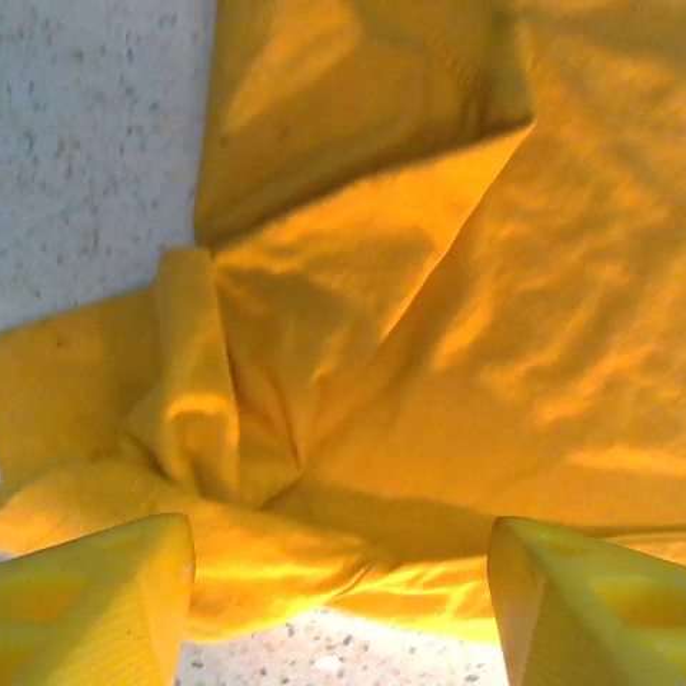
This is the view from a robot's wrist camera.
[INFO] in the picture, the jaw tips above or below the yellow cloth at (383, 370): Below.
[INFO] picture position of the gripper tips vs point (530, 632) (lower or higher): Higher.
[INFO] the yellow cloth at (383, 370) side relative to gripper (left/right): Right.
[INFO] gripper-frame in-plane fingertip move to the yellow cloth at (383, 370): 1.5 cm to the right, then 2.4 cm down.
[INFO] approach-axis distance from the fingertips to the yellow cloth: 10.0 cm.
